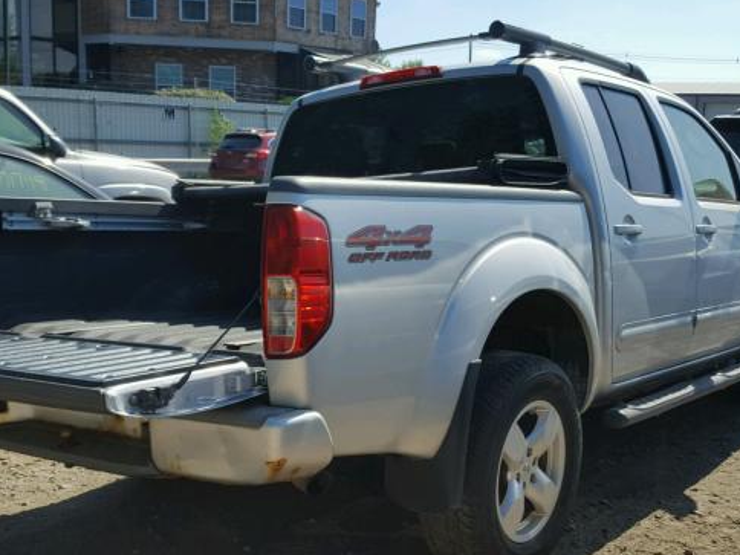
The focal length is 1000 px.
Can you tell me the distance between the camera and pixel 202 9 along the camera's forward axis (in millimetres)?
38214

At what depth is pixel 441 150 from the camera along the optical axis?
4690mm

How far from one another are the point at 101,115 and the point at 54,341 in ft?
82.4

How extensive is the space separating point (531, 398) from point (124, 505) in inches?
81.9

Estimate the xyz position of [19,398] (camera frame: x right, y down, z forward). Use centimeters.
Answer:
(-106, 36, 302)

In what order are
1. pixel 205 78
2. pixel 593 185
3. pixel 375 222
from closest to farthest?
pixel 375 222
pixel 593 185
pixel 205 78

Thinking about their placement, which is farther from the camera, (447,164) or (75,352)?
(447,164)

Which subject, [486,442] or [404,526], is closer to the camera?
[486,442]

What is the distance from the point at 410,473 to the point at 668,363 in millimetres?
2051

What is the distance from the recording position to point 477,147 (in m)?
4.60

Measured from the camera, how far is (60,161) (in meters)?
9.22

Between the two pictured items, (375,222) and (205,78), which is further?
(205,78)

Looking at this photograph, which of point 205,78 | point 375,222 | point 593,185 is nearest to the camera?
point 375,222

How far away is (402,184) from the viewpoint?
321 centimetres

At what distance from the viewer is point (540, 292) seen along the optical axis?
3.90m

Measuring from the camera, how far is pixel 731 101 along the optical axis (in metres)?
40.6

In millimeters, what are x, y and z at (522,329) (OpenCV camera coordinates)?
(629, 215, 4154)

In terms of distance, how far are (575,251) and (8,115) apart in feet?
21.2

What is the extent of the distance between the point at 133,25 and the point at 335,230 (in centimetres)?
3733

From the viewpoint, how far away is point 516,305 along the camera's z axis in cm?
397

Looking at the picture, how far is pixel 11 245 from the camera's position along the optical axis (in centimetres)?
406

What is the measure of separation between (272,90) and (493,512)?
122 feet

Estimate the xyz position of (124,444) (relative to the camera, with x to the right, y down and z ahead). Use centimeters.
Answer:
(-80, 55, 328)
